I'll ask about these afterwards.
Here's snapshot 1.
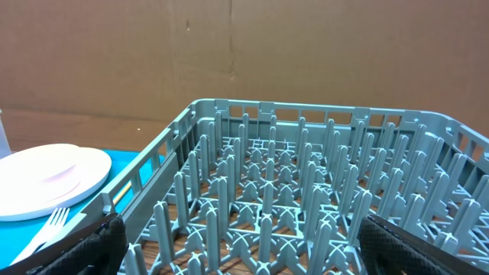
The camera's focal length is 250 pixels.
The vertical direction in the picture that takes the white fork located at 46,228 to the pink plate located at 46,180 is up.
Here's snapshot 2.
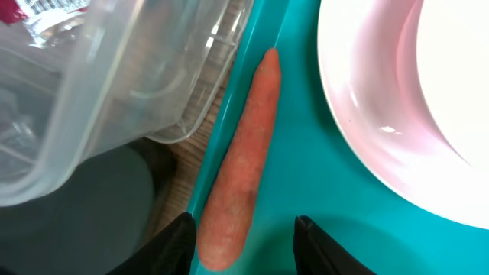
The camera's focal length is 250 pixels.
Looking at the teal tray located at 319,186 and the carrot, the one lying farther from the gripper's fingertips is the teal tray.
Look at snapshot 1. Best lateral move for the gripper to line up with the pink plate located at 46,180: left.
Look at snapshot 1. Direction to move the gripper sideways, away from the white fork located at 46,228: right.
